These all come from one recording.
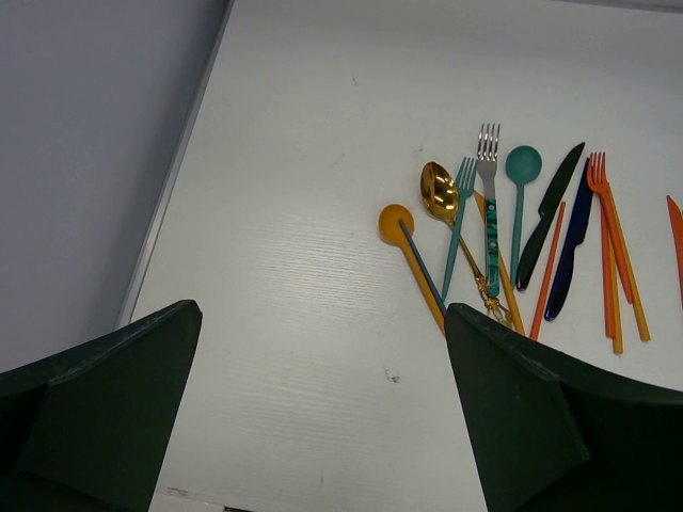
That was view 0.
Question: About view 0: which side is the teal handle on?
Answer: Right.

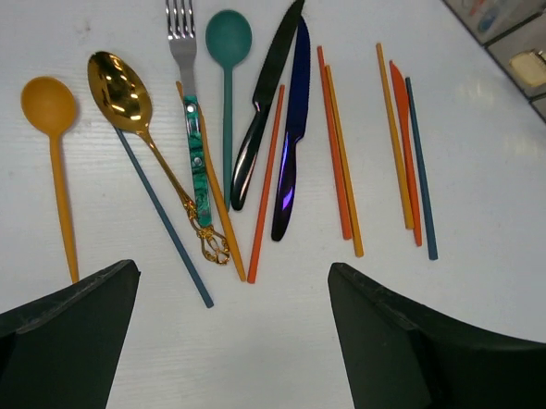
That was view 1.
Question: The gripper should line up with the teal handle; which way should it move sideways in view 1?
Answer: Left.

